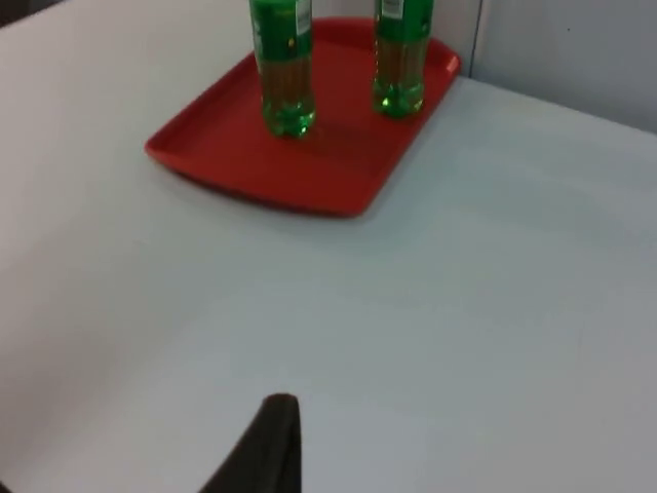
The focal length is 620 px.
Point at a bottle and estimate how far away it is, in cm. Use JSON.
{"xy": [281, 23], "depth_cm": 59.9}
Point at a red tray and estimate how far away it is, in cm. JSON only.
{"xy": [332, 172], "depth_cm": 65.2}
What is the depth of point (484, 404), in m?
0.458
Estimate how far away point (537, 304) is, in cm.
52.4
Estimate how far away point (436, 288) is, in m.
0.538
